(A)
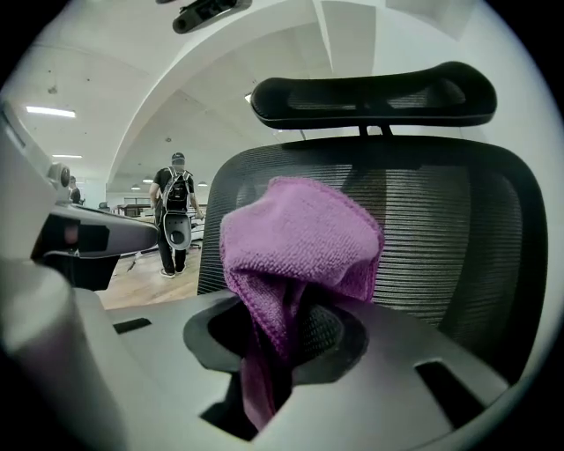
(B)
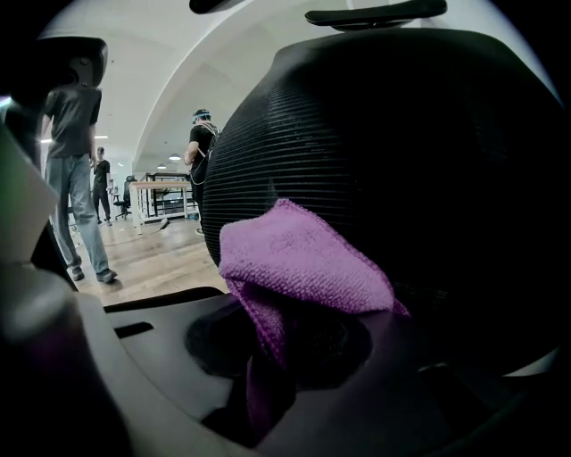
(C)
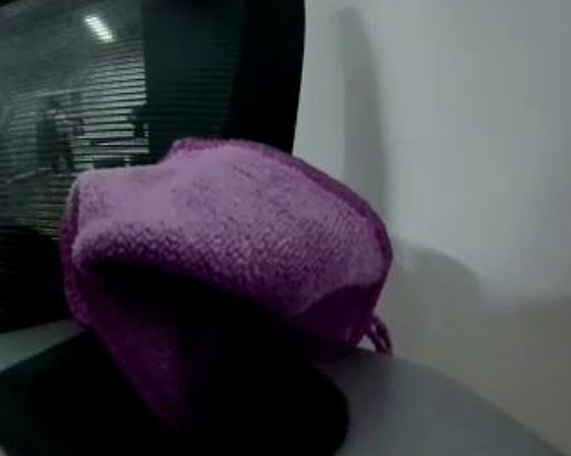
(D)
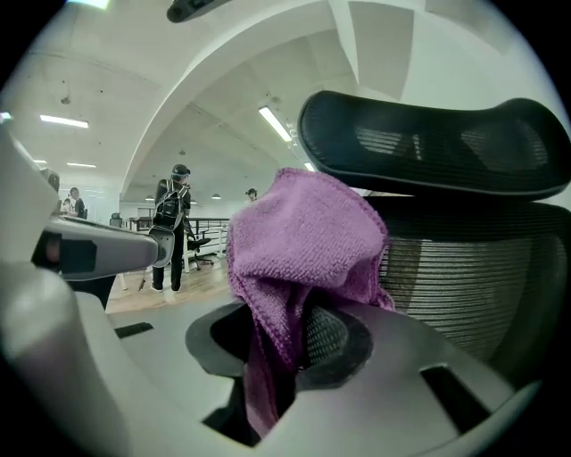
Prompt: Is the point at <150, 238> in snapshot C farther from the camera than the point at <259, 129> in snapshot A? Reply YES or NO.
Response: NO.

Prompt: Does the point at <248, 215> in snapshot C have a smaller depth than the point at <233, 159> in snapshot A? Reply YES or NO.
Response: YES.

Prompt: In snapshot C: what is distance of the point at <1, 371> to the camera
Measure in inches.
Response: 1.2 in.

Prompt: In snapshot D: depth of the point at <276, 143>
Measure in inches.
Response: 141.6 in.

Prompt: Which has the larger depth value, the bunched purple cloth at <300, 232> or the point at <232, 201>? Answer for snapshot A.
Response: The point at <232, 201>.

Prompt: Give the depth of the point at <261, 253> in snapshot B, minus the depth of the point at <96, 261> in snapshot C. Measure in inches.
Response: 0.9 in.

